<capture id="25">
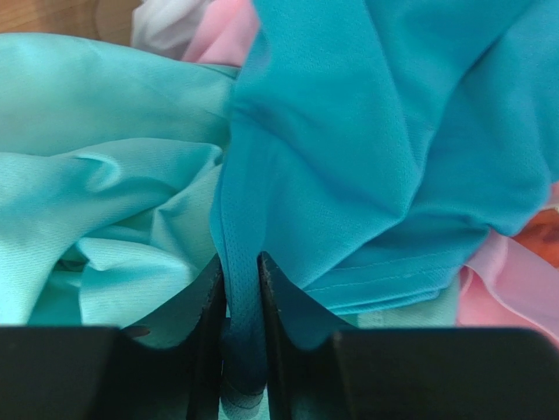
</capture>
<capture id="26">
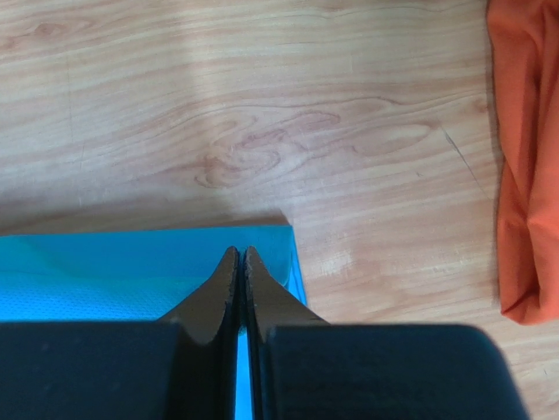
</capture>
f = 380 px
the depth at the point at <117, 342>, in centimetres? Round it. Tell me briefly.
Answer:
Somewhere near 3 centimeters.
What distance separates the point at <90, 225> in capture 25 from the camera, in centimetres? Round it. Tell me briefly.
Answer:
It's roughly 15 centimeters from the lens.
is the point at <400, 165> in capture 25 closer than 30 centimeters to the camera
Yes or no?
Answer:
yes
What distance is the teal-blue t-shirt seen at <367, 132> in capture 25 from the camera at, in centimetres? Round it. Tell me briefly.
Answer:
Close to 17 centimeters.
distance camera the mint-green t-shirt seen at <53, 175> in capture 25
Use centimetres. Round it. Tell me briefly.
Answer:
About 15 centimeters from the camera.
